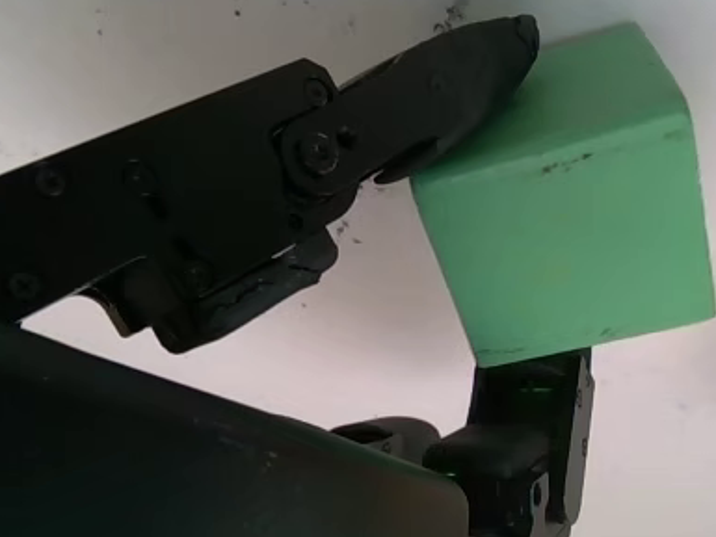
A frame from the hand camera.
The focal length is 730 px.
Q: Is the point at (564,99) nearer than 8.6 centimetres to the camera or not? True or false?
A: False
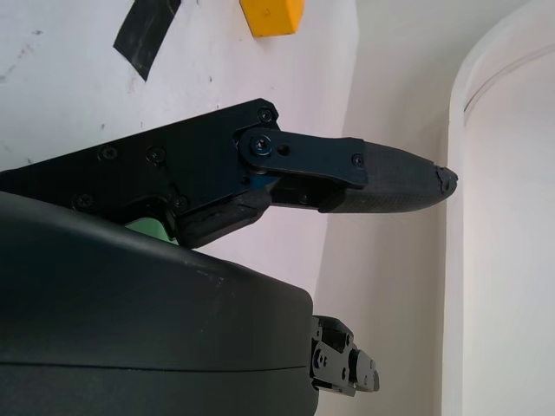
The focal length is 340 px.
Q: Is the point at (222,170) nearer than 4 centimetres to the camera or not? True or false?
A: False
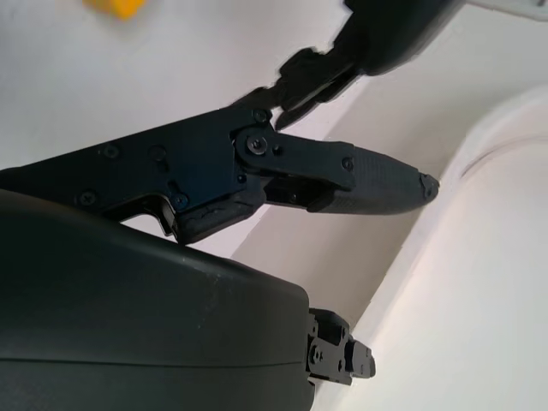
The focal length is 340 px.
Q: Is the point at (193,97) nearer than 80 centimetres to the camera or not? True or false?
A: True
